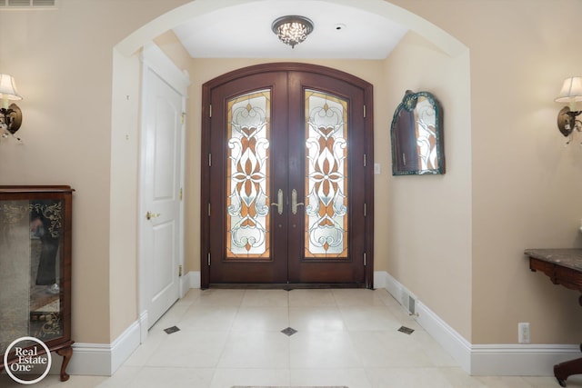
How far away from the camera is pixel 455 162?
2.17m

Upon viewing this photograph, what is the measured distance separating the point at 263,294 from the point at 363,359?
150 centimetres

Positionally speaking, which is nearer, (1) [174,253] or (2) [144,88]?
(2) [144,88]

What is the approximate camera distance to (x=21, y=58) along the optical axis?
1.98 meters

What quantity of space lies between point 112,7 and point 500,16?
251cm

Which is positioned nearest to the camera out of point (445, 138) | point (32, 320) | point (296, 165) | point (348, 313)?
point (32, 320)

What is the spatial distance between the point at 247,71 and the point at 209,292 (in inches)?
102

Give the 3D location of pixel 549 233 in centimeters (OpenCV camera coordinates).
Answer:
(166, 25, 197)

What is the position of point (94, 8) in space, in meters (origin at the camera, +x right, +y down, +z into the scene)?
(-1.28, -1.21, 2.00)

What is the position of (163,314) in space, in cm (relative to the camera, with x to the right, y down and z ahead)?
(-119, 112, 286)

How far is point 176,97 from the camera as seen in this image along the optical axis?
10.6 ft

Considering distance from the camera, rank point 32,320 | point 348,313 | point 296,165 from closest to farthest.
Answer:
point 32,320, point 348,313, point 296,165

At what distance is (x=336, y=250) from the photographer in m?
3.67

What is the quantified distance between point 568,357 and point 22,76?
12.9 feet

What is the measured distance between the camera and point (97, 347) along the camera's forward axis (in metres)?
1.98

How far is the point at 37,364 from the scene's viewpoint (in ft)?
6.33

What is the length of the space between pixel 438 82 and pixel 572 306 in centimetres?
178

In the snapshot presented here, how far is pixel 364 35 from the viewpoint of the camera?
123 inches

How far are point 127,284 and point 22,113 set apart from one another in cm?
132

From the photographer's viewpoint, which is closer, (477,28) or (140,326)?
(477,28)

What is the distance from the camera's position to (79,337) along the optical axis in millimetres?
1986

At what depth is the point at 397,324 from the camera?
8.79ft
